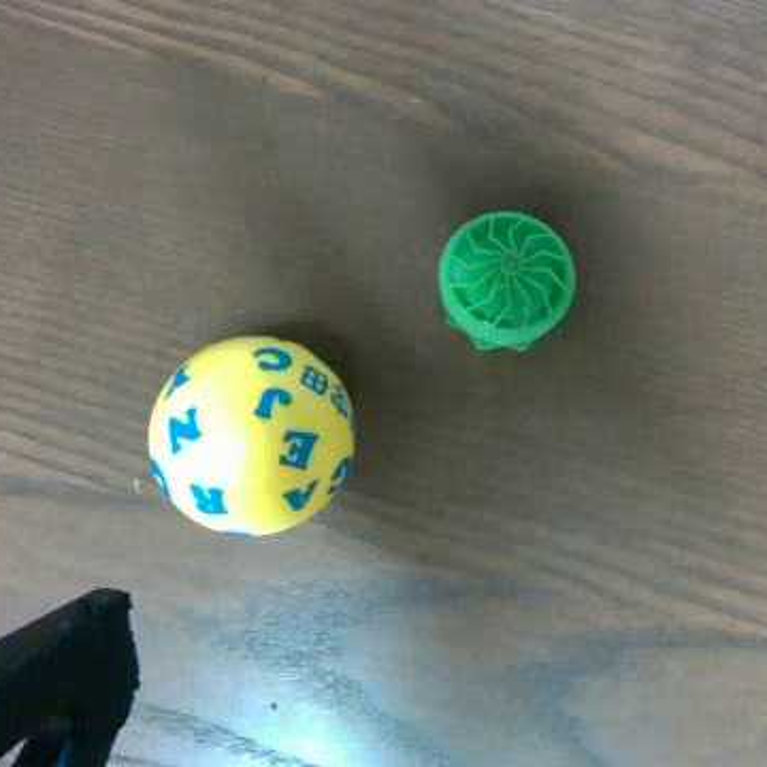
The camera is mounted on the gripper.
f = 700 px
Prompt: For this frame, decide whether the end effector is aligned with the yellow ball located at (252,416) to within 4 centimetres. True or false?
Response: false

Prompt: Figure out whether the green toy located at (508,278) lies left or right of the hand.
Response: right

Prompt: How much does the wrist need to advance for the fingertips to be even with the yellow ball located at (252,416)? In centimetres, please. Just the number.
Response: 10.8

